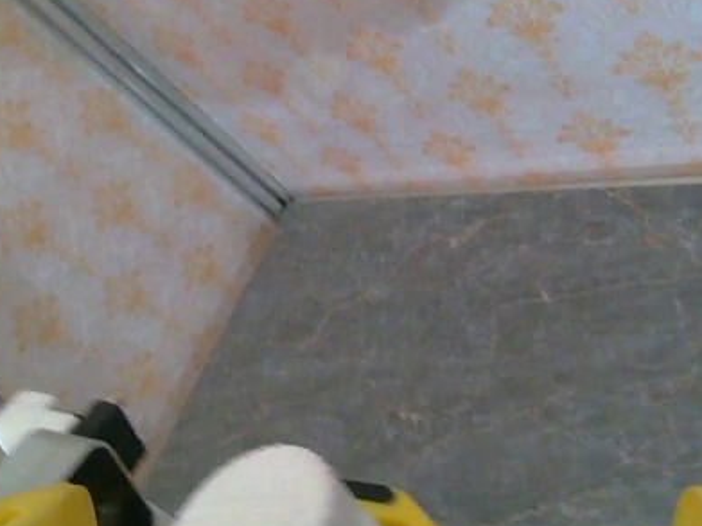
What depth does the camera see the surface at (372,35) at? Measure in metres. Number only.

0.552

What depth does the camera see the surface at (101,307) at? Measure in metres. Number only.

0.736

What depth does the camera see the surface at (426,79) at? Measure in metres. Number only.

0.571

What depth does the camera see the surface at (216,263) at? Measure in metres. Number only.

0.831

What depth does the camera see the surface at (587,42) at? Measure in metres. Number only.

0.464

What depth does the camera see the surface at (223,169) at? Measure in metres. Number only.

0.816

